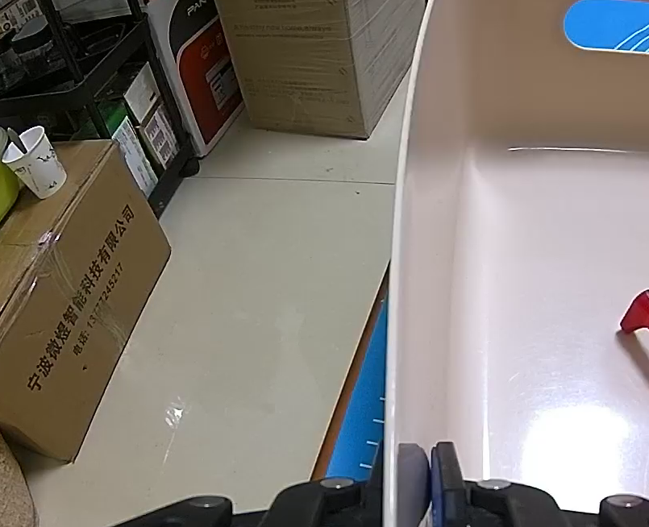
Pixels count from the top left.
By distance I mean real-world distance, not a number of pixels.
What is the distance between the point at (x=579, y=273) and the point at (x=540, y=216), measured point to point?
3.8 centimeters
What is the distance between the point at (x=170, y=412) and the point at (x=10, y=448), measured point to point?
26.6 centimeters
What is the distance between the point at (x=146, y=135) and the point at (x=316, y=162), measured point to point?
29.0 centimeters
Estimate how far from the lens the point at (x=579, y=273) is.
25.5 centimeters
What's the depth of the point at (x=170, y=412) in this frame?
76.2 centimeters
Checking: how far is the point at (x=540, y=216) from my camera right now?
27.9 centimeters
